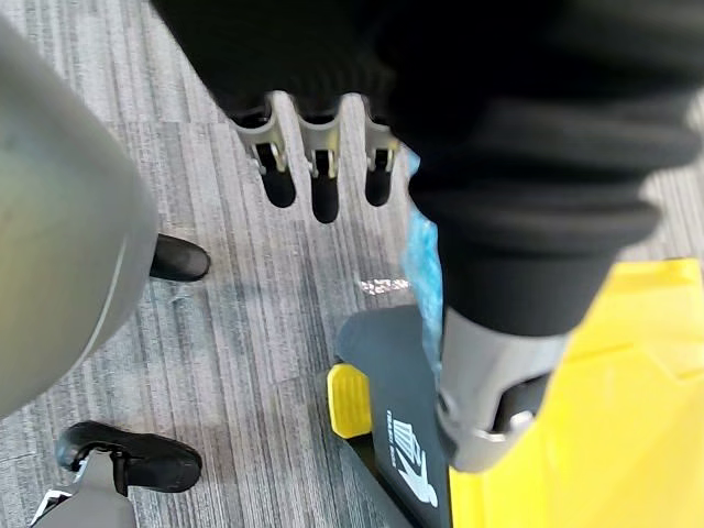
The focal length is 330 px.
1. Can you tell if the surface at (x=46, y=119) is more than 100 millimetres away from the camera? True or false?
True.
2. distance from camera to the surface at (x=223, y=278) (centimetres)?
~56.3 centimetres.
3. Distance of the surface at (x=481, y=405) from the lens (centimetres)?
~11.0 centimetres.
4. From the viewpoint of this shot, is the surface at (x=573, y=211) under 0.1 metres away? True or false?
True.
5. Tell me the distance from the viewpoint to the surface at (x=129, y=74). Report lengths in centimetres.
~54.1 centimetres.
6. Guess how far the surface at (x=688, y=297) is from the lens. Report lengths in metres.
~0.294 metres.
